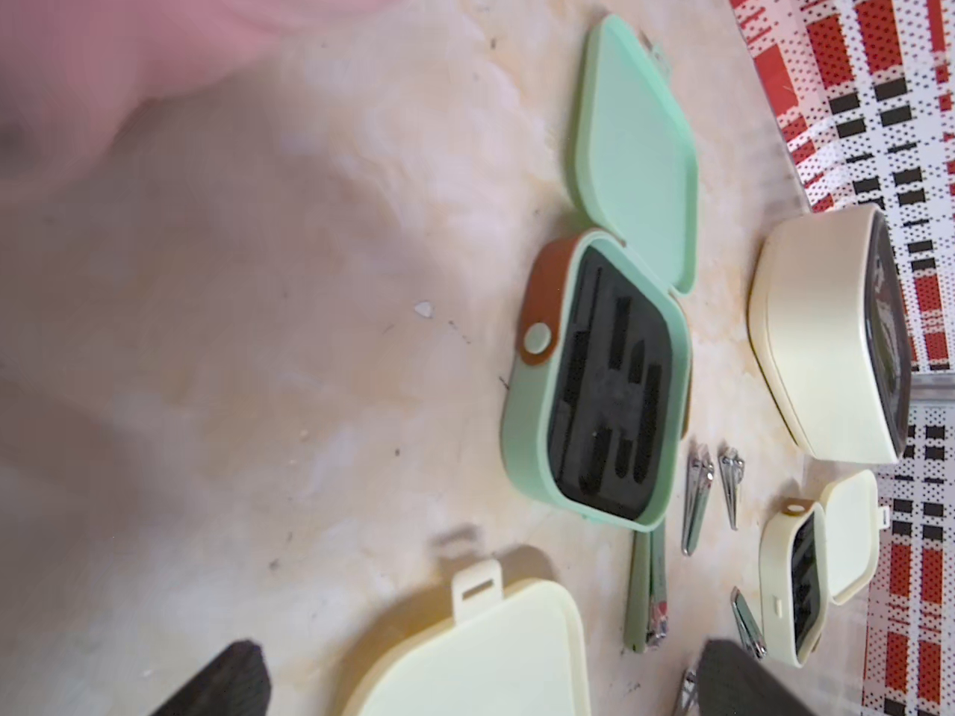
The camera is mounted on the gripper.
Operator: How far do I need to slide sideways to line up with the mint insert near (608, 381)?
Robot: 5.9 centimeters to the right.
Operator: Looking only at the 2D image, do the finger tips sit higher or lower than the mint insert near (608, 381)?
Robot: Lower.
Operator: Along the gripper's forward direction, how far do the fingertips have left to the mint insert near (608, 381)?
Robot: Around 13.7 centimeters.
